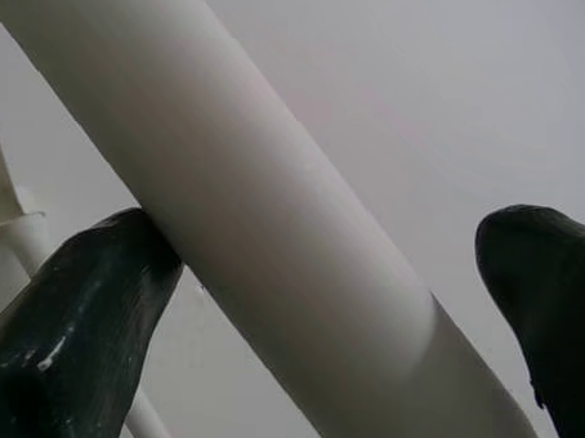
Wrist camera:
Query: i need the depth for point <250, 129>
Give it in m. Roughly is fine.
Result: 0.08
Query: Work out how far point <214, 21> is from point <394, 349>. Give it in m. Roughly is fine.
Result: 0.06
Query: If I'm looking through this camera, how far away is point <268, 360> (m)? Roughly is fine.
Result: 0.09
